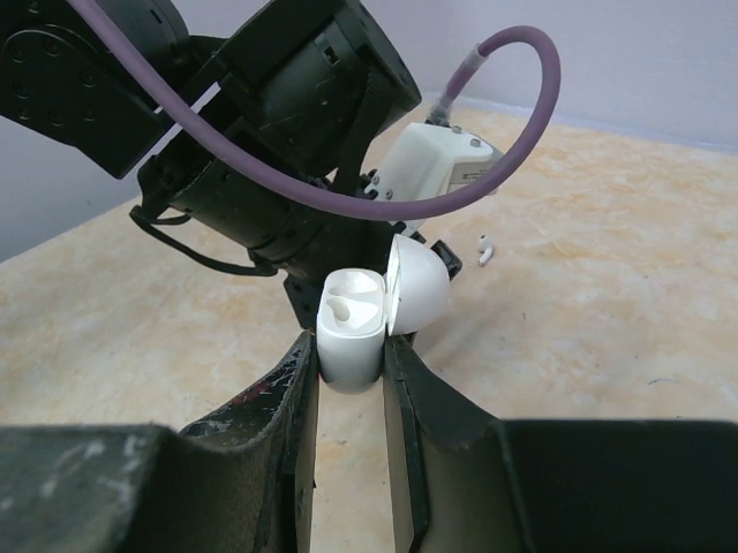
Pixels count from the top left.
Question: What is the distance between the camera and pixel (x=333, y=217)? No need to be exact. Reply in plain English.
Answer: Relative to the camera, pixel (x=333, y=217) sits at a depth of 10 in.

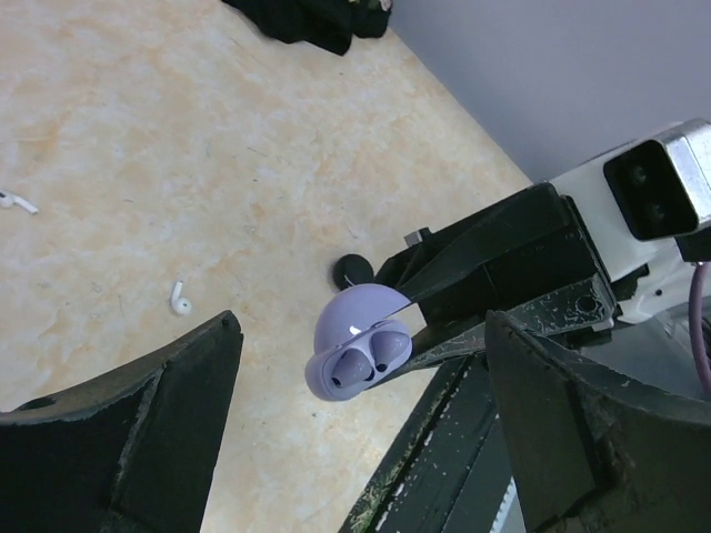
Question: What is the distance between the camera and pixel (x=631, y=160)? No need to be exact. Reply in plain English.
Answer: Relative to the camera, pixel (x=631, y=160) sits at a depth of 7 in.

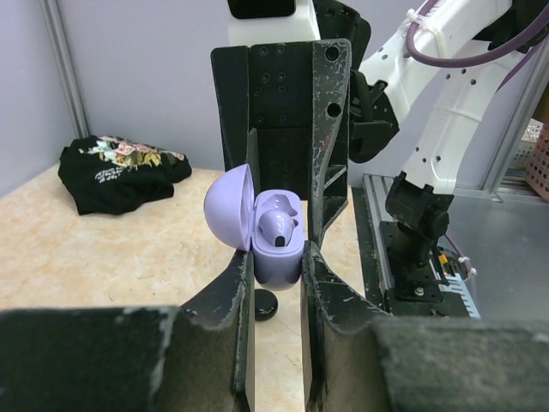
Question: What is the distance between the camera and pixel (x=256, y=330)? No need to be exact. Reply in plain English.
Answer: Relative to the camera, pixel (x=256, y=330) sits at a depth of 17 in.

